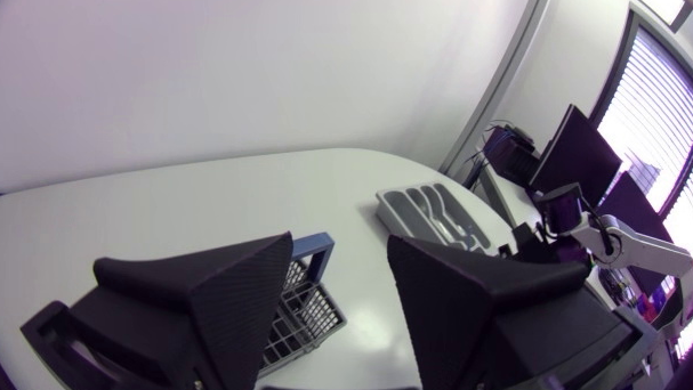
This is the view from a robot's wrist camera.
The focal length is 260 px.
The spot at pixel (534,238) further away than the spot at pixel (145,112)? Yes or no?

no

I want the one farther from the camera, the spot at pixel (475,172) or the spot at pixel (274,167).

the spot at pixel (475,172)

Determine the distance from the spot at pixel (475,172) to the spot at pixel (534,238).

125.3 cm

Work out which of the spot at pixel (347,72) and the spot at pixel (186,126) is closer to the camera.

the spot at pixel (186,126)

